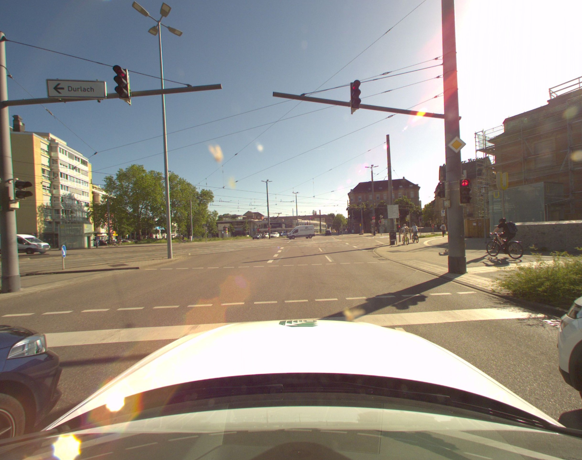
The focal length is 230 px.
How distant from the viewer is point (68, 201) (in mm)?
54693

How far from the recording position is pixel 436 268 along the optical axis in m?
8.86

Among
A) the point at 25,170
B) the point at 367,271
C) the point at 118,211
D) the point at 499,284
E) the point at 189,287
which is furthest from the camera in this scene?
the point at 118,211

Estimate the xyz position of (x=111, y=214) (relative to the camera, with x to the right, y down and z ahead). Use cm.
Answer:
(-4333, -358, 5701)

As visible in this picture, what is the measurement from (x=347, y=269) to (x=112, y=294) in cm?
772

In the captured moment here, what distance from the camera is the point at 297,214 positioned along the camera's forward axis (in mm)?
77003

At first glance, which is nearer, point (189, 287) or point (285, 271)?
point (189, 287)

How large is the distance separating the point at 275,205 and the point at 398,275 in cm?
2723

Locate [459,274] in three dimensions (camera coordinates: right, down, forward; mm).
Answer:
(5555, 1457, 7522)

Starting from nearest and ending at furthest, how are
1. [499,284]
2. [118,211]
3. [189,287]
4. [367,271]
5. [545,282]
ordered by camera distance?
1. [545,282]
2. [499,284]
3. [189,287]
4. [367,271]
5. [118,211]

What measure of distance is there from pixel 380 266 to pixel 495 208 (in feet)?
54.4

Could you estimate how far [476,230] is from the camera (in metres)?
24.7

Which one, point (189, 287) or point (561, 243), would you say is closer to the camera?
point (189, 287)

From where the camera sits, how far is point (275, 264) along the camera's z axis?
1134 cm

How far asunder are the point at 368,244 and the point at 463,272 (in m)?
15.9

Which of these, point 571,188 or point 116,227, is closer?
point 571,188

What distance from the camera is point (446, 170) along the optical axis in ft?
26.2

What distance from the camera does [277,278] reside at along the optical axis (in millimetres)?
7748

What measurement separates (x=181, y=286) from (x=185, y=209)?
6524 centimetres

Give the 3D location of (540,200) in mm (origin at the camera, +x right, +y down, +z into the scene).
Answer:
(18303, -2161, 16628)

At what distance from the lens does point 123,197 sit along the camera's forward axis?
58161mm

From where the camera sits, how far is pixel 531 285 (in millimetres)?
4669

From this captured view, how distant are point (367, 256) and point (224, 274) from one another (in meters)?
8.65
